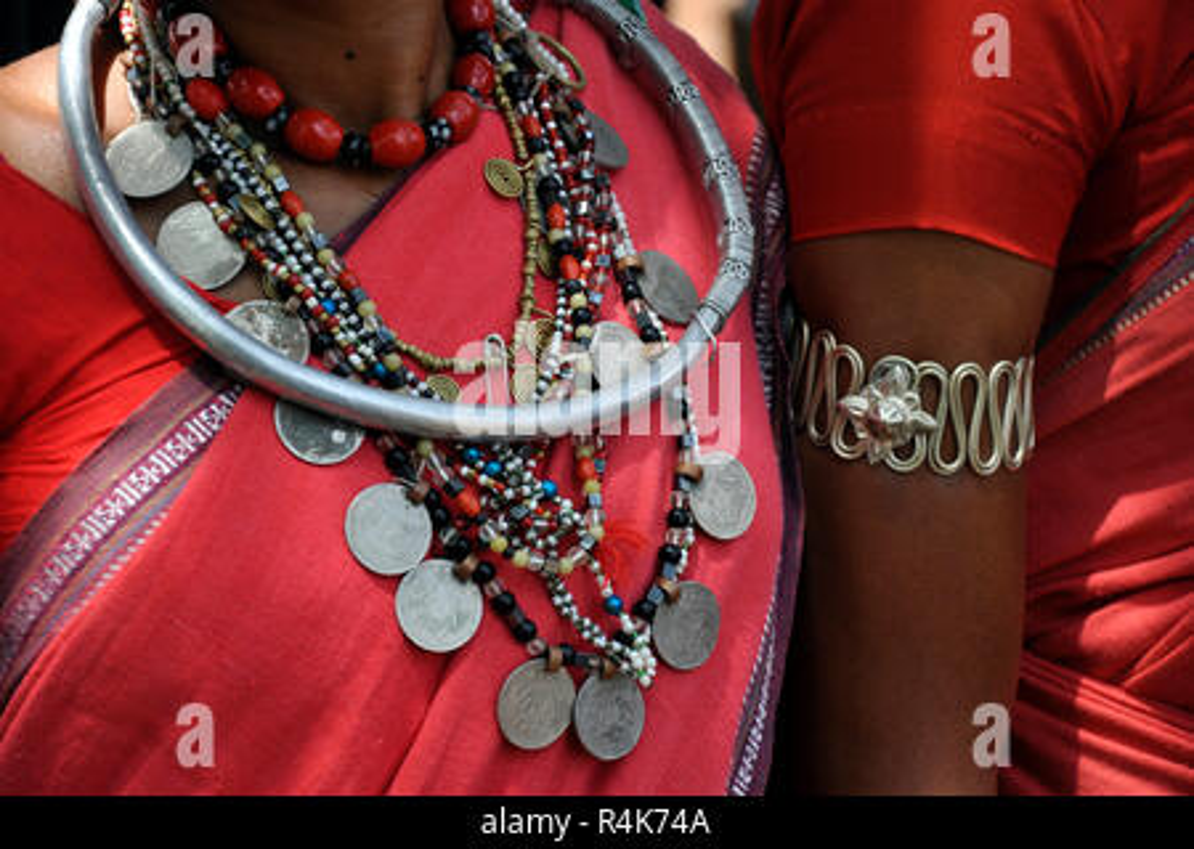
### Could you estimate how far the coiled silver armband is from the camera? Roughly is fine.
about 62 centimetres

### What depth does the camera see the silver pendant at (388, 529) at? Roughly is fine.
about 55 centimetres

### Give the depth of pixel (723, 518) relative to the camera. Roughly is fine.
about 61 centimetres

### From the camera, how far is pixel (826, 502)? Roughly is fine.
about 64 centimetres

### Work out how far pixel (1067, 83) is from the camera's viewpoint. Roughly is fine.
about 62 centimetres

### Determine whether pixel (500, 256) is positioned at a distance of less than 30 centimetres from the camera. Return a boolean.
false

